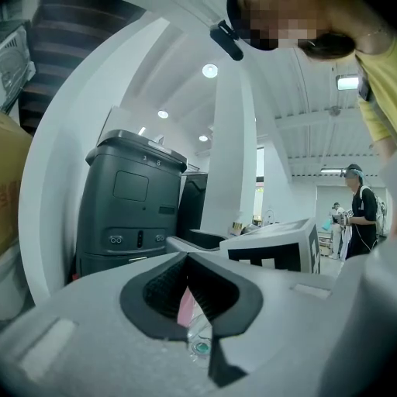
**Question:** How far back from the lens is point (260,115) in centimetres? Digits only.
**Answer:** 160.7

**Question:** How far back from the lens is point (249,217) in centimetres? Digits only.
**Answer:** 67.3

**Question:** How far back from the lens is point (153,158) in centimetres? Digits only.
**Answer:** 54.8

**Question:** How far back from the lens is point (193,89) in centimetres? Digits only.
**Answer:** 380.7

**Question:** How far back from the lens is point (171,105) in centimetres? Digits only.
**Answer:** 463.7

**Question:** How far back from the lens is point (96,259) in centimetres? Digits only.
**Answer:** 37.9

